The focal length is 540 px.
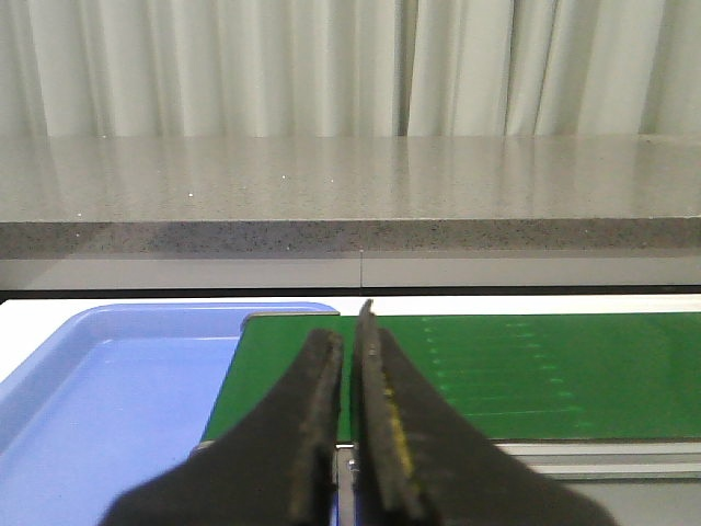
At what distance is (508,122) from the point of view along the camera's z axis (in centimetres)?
115.0

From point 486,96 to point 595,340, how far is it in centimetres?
81.6

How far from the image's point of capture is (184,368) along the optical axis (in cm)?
49.1

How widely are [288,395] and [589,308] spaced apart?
0.574m

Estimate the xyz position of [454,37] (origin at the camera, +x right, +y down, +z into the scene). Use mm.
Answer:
(205, -402, 1082)

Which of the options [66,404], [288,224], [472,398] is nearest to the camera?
[472,398]

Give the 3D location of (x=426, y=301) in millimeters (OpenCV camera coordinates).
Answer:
(86, 72, 616)

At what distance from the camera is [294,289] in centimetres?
63.8

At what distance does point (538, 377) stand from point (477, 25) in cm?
88.1

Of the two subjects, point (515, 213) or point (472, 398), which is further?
point (515, 213)

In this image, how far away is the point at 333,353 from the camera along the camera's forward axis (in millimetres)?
104

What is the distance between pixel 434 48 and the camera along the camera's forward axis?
3.582 feet

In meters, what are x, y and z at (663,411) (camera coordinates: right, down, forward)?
(0.186, 0.103, 0.323)

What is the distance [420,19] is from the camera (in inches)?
42.31

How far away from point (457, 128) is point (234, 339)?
2.524ft

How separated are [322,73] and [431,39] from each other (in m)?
0.228

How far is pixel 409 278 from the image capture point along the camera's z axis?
63.0 cm

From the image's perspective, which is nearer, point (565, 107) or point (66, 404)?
point (66, 404)

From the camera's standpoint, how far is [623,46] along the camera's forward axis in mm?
1081

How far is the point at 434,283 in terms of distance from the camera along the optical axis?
631 millimetres

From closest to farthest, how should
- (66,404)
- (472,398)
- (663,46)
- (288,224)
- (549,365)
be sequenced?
(472,398), (549,365), (66,404), (288,224), (663,46)

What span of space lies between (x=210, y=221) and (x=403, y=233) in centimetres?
21.7

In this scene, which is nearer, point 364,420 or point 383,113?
point 364,420
